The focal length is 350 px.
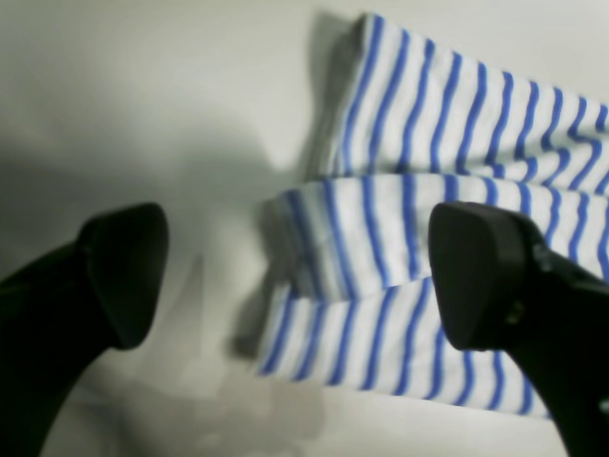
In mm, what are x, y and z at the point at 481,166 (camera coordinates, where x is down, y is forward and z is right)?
(-33, 186, 96)

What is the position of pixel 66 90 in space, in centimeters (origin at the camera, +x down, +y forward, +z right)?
(-6.4, 16.0, -11.1)

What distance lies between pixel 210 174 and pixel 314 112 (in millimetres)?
61

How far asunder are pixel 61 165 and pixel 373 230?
14.7 centimetres

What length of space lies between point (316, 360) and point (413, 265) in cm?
6.5

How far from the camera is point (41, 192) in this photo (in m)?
0.156

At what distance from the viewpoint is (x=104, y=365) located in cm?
15.5

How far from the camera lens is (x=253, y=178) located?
171mm

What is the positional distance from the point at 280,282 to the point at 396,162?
84 millimetres

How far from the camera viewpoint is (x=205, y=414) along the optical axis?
0.530 ft

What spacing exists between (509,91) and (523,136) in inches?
1.02

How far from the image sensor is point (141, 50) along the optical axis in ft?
0.545

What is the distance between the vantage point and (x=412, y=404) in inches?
7.05

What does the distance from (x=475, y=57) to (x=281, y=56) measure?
10.8cm

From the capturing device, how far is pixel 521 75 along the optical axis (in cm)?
19.6

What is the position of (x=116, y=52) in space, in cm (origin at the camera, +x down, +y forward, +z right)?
(-8.4, 16.4, -9.0)

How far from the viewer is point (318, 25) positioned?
180 mm

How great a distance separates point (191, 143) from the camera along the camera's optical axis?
0.168 meters
